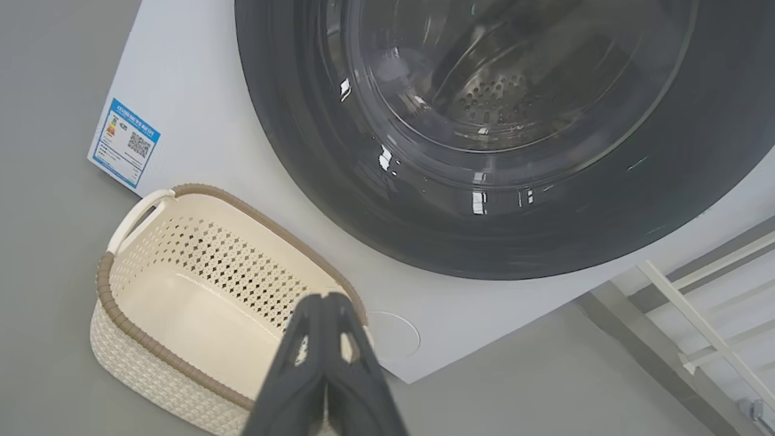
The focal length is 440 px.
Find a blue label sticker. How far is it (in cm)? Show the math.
Location: (126, 143)
Edge pixels: (101, 132), (150, 155)
Size in pixels = sqrt((150 - 101)^2 + (155 - 132)^2) = 54 px
Physical size ≈ 7.0 cm
Distance from the camera = focal length * physical size / size in pixels = 440 * 7.0 / 54 = 57.0 cm
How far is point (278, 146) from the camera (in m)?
0.459
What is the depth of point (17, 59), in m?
0.628
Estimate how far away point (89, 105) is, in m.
0.658
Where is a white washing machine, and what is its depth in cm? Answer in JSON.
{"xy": [481, 92], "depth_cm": 43.0}
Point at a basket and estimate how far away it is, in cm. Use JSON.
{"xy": [205, 276], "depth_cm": 59.8}
